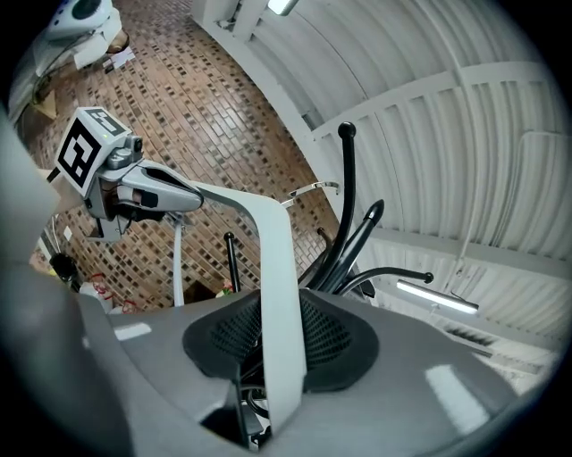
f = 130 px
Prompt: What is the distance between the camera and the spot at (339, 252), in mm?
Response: approx. 169mm

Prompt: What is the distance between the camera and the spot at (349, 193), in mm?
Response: approx. 157mm

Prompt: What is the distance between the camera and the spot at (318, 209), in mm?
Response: approx. 1305mm

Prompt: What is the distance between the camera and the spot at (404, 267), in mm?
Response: approx. 1568mm

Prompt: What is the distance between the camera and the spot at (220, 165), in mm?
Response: approx. 843mm

